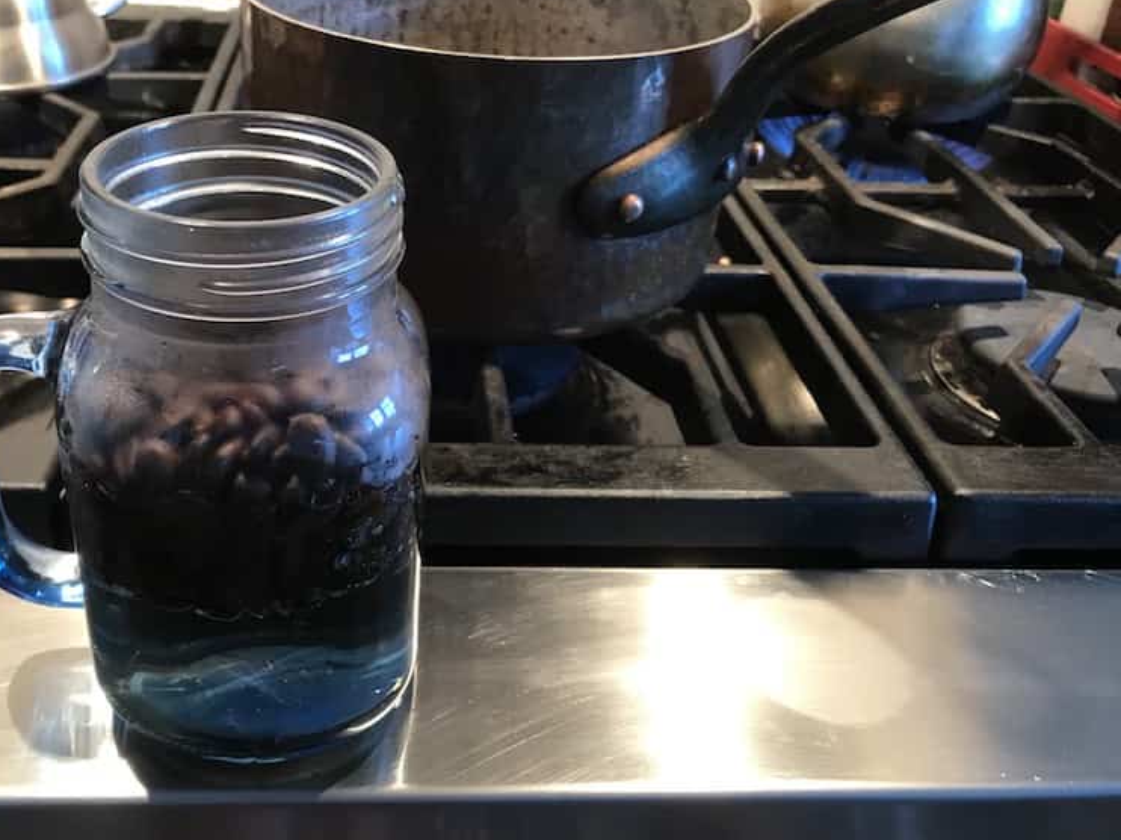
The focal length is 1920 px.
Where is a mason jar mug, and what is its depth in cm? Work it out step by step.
Location: (224, 434)
Edges: (219, 112), (228, 756)
Apparent span = √((228 - 219)² + (756 - 112)²) = 644 px
Real span ≈ 15.0 cm
Depth = focal length × real span / apparent span = 1920 × 15.0 / 644 = 44.7 cm
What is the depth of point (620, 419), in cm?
59.4
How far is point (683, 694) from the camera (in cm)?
48.4
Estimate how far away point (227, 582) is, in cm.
44.4
